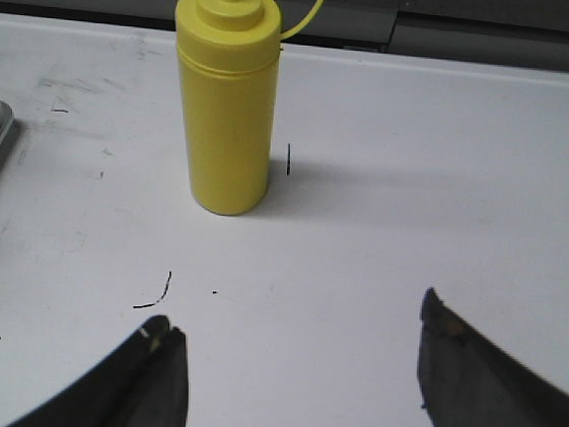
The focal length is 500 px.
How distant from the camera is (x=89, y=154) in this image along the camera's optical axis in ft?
1.396

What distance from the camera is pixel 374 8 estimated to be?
0.505 m

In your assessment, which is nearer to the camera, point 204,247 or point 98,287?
point 98,287

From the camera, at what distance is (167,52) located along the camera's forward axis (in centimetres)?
51.3

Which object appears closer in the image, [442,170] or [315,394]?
[315,394]

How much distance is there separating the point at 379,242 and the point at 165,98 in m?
0.242

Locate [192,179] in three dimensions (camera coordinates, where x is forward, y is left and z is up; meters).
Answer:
(0.388, 0.072, 0.027)

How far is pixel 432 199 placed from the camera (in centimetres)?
43.5

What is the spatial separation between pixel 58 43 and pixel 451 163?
40.2 cm

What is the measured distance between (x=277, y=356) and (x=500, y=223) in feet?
0.742

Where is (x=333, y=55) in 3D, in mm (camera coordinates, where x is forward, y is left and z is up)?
(537, -52, 170)

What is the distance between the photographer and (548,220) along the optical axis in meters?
0.434

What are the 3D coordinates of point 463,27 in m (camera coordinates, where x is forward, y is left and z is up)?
(0.525, -0.187, 0.195)

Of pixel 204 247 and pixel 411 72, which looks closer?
pixel 204 247

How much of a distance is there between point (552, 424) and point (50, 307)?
341 mm

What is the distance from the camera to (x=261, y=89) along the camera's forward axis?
0.300m

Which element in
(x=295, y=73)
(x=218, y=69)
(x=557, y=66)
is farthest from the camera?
(x=557, y=66)

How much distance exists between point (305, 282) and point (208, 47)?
0.605 ft

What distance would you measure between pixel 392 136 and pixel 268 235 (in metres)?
0.168

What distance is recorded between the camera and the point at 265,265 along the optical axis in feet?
1.247

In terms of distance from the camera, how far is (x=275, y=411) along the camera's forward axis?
31.9cm

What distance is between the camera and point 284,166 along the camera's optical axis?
1.444ft

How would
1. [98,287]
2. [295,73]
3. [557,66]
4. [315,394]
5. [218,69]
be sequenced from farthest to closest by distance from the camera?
[557,66] → [295,73] → [98,287] → [315,394] → [218,69]
